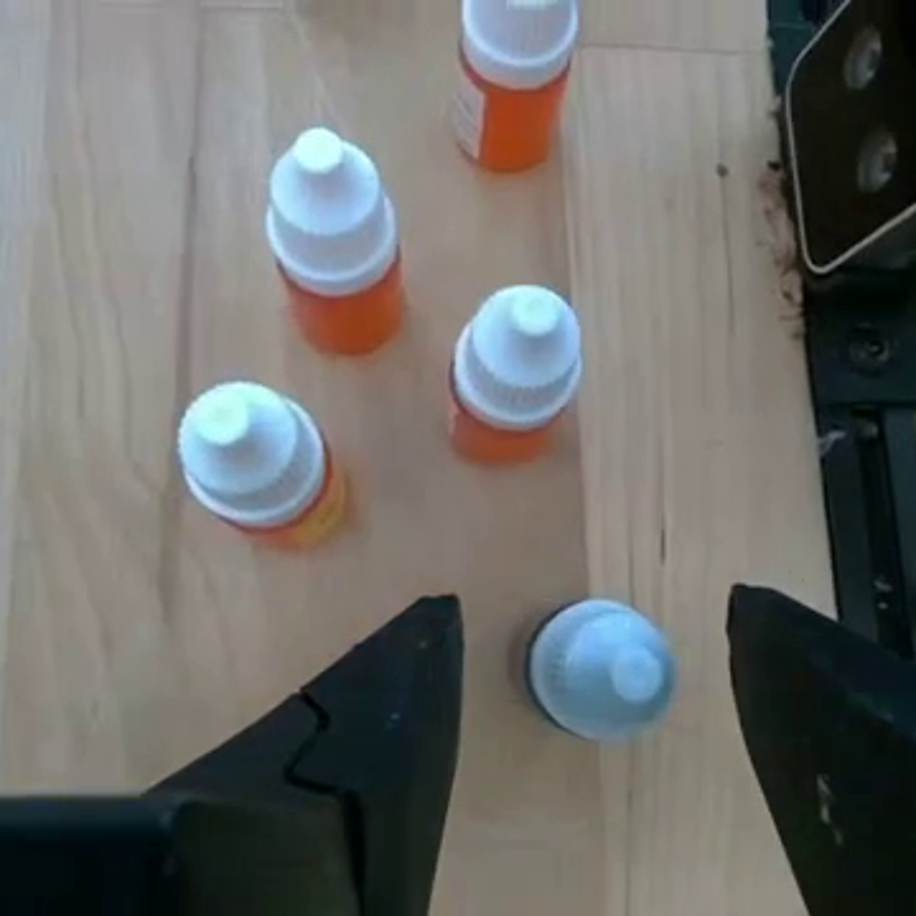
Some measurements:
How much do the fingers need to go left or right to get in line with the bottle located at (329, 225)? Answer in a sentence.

The lateral shift required before the jaws line up with the bottle located at (329, 225) is 0.033 m left.

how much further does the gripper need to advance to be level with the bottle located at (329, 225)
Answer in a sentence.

The fingertips would come level with the bottle located at (329, 225) after a forward move of 0.009 m.

